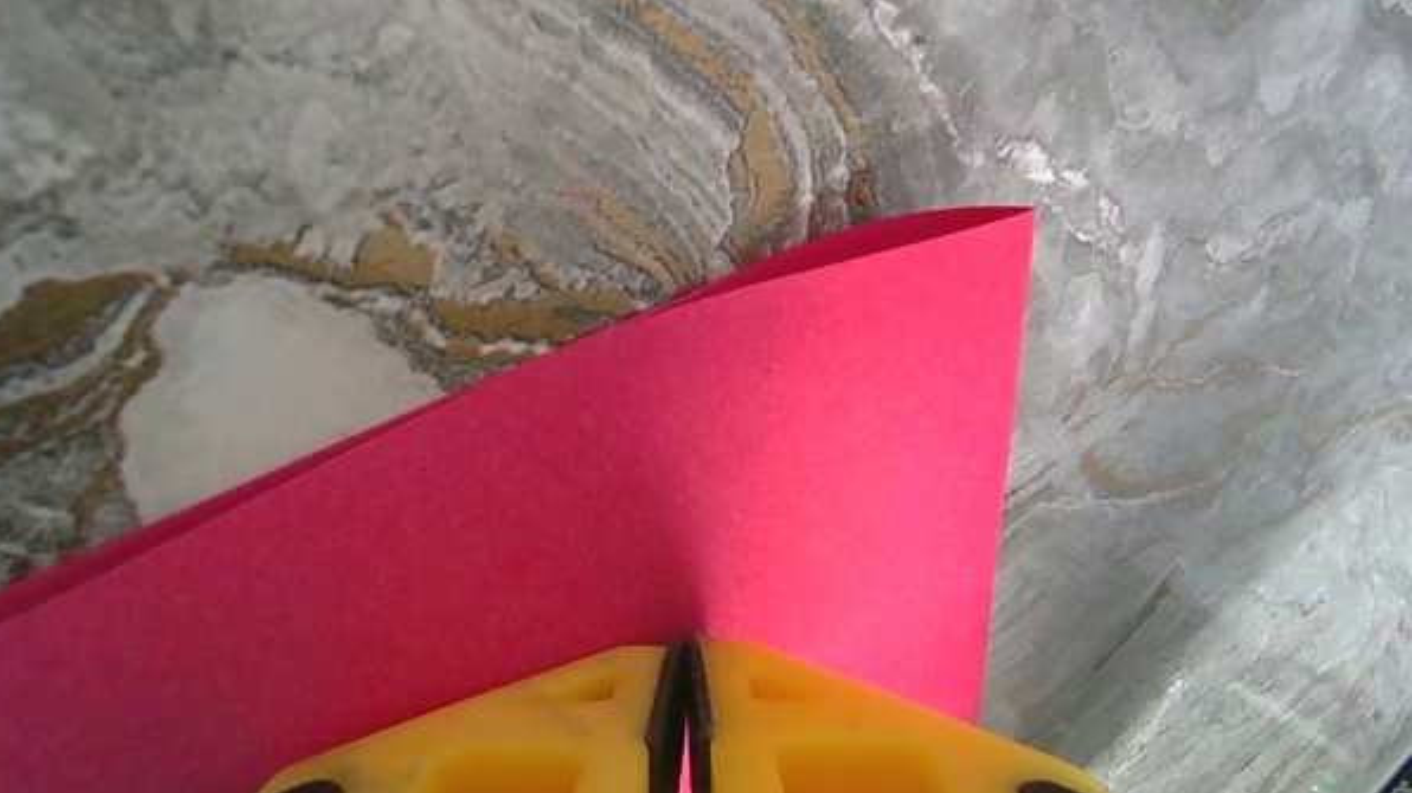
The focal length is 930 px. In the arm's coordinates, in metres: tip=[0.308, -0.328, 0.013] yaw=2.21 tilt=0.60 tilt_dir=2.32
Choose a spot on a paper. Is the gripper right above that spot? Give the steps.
Paper: at (766, 462)
Where the gripper would land: (673, 684)
Gap right in the picture: about 0.008 m
Gap up in the picture: about 0.024 m
Picture right, in the arm's axes = (cos(yaw), sin(yaw)) = (cos(2.21), sin(2.21)) = (-0.597, 0.803)
Picture up, in the arm's axes = (-sin(yaw), cos(yaw)) = (-0.803, -0.597)
Move = gap right * picture right + gap up * picture up = 0.008 * (-0.597, 0.803) + 0.024 * (-0.803, -0.597) = (-0.024, -0.008) m
Goal = tip + move = (0.308, -0.328) + (-0.024, -0.008) = (0.284, -0.336) m
Distance to move = sqrt((-0.024)^2 + (-0.008)^2) = 0.025 m
Lined up (within 0.02 m)? 0.025 >= 0.02, so no
